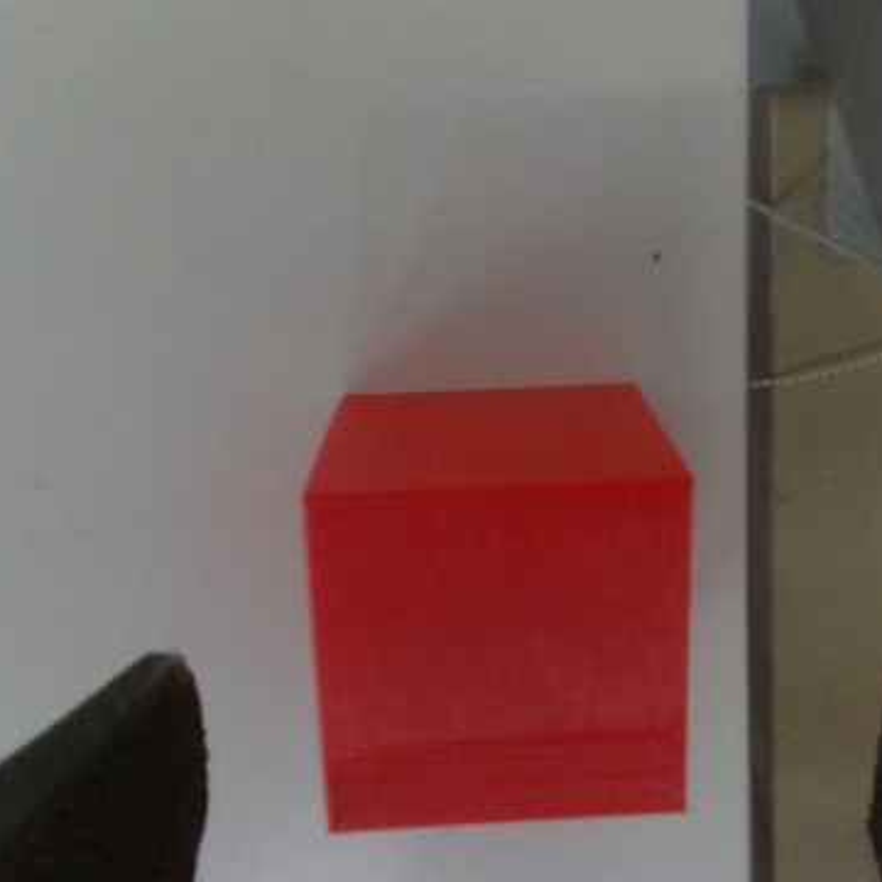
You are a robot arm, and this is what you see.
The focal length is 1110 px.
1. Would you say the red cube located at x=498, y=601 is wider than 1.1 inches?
yes
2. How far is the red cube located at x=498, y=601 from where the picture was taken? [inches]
5.7
